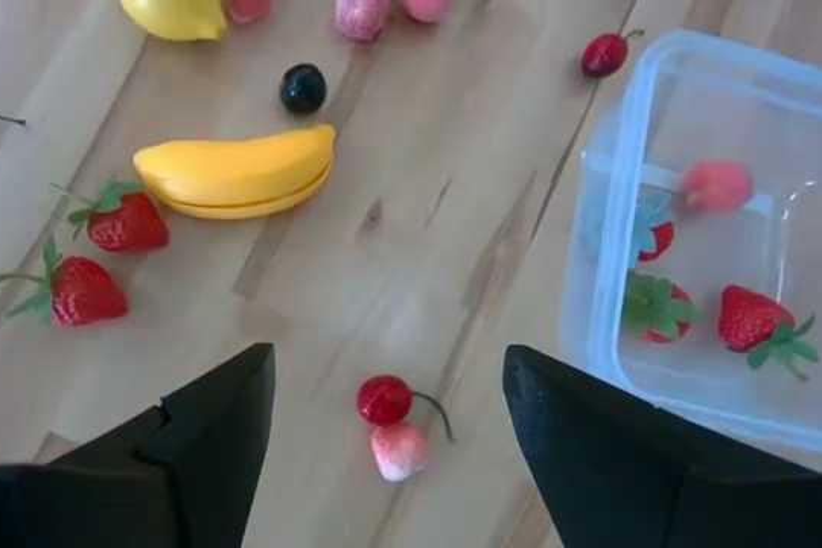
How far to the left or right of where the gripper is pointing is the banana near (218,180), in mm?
68 mm to the left
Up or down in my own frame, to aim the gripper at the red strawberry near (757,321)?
down
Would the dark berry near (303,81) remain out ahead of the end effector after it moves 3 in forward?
yes
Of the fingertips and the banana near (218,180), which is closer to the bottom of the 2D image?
the fingertips
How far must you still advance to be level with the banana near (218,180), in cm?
~12.6 cm
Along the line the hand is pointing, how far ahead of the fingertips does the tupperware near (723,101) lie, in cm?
~21.2 cm
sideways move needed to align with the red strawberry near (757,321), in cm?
20.5 cm to the right
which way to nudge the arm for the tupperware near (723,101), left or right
right
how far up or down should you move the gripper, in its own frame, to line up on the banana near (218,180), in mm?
21 mm up
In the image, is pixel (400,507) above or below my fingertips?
below
